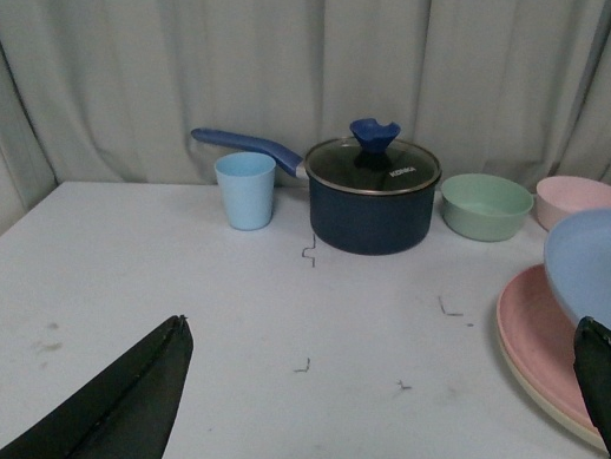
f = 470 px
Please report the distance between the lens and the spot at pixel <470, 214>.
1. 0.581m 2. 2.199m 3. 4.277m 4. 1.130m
1
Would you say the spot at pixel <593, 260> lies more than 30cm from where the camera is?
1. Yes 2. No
1
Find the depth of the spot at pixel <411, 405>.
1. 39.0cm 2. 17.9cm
1
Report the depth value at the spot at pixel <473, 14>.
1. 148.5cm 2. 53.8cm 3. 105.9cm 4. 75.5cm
2
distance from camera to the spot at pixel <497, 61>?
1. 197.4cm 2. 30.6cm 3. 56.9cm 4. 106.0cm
3
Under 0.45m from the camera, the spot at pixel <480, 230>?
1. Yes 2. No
2
